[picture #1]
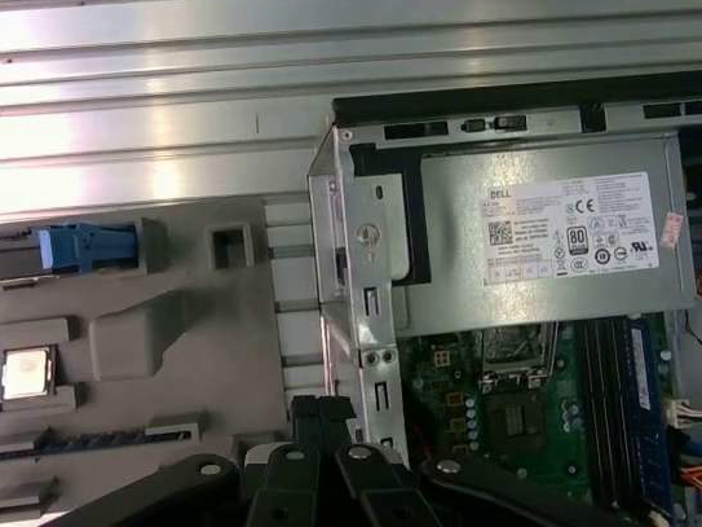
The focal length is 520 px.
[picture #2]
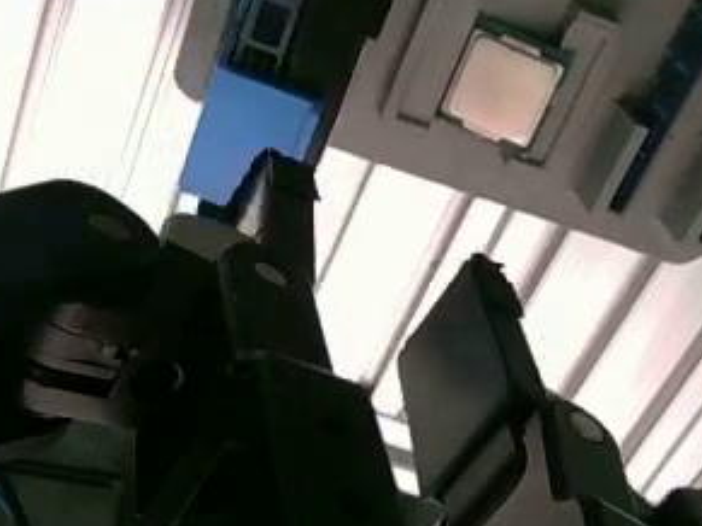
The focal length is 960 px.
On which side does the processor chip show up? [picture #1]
left
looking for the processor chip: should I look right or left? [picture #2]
right
